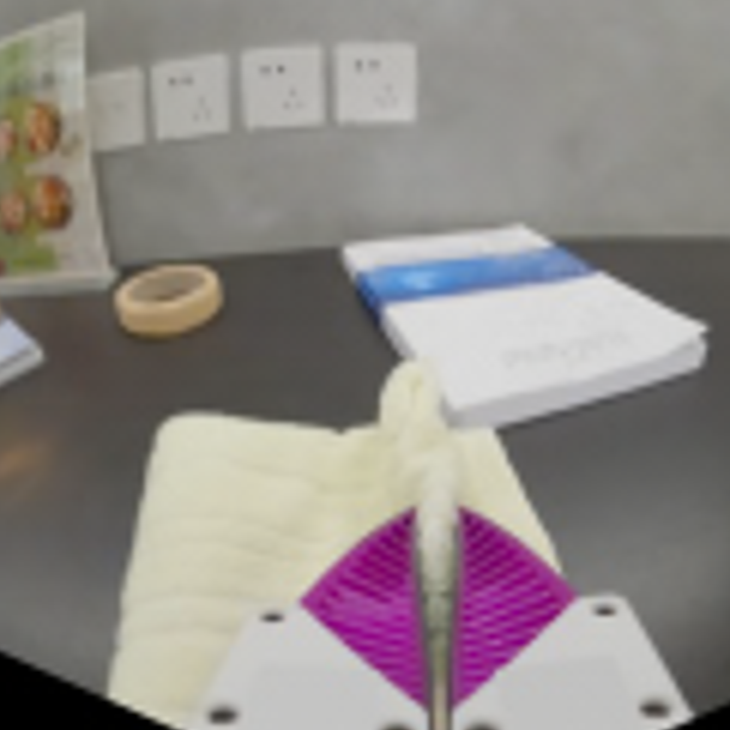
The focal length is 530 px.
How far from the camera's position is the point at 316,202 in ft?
1.88

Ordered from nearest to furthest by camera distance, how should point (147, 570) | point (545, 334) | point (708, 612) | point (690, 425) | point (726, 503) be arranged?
point (147, 570), point (708, 612), point (726, 503), point (690, 425), point (545, 334)

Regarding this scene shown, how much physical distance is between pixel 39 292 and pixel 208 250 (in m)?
0.22

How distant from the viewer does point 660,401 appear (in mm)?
315

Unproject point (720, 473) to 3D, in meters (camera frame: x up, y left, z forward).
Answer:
(-0.069, -0.200, 0.248)

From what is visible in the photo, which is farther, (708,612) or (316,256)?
(316,256)

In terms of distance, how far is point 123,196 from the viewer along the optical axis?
0.55 meters

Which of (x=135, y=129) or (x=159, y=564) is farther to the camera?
(x=135, y=129)

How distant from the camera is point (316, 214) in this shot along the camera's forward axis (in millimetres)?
580

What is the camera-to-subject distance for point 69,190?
49.1 centimetres

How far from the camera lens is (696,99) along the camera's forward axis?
0.52 metres

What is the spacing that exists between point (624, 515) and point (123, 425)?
0.30 metres

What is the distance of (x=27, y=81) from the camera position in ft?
1.40

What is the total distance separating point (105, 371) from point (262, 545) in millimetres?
303

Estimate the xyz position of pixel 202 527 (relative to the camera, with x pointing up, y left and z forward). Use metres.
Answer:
(-0.049, 0.049, 0.147)

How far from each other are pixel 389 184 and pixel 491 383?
1.093 ft

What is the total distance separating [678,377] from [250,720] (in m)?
0.37

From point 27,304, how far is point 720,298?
0.76m

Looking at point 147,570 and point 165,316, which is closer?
point 147,570

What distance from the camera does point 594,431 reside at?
11.71 inches

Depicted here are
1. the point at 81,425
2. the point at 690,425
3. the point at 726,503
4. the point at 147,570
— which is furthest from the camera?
the point at 81,425

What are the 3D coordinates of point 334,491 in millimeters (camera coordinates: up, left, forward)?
(-41, 10, 168)

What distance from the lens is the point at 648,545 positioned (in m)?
0.22
